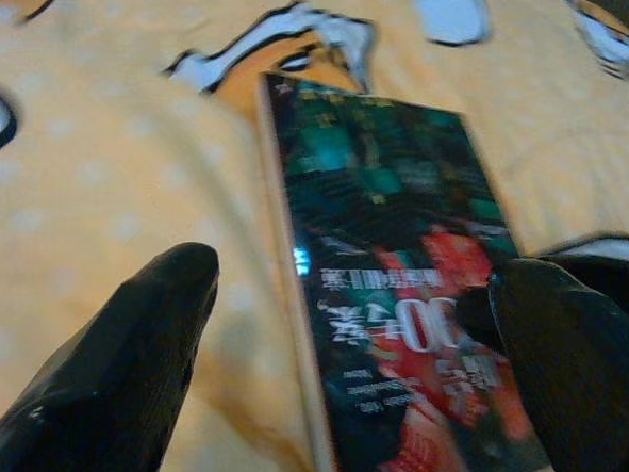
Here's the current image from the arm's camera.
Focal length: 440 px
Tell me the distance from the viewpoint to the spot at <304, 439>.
14.6 centimetres
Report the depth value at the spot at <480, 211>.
22.8 centimetres
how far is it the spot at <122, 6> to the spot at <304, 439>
27.5 centimetres
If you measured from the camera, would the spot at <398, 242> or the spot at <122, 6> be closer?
the spot at <398, 242>
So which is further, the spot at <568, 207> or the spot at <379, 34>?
the spot at <379, 34>
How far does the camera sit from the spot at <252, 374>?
14.4 centimetres
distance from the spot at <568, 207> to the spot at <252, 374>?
22.6 centimetres
